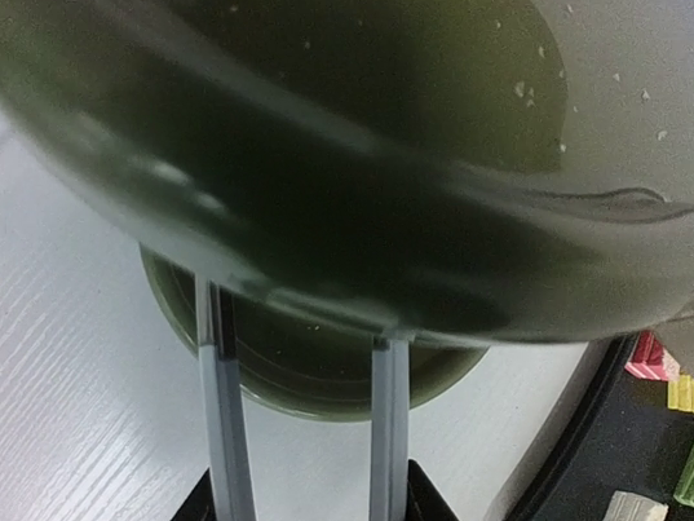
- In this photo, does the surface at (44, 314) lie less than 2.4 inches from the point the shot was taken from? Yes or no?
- no
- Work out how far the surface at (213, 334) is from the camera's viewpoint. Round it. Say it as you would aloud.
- three inches
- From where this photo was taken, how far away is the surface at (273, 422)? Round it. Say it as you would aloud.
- six inches
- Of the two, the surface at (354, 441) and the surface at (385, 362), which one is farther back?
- the surface at (354, 441)
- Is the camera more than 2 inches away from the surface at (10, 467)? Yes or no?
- yes
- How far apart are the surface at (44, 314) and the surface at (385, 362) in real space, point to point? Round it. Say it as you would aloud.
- five inches
